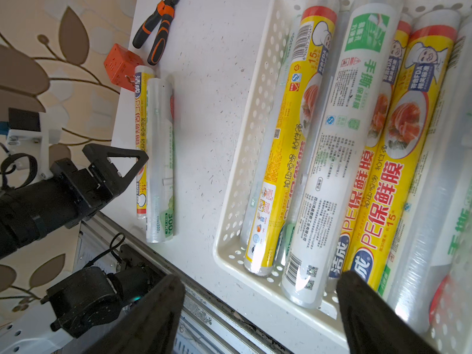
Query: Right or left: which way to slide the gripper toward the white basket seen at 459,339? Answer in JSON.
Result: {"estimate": "right"}
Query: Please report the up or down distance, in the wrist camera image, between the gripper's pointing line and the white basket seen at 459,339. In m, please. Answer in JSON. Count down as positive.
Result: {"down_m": 0.097}
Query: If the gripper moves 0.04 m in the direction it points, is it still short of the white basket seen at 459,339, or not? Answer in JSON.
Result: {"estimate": false}
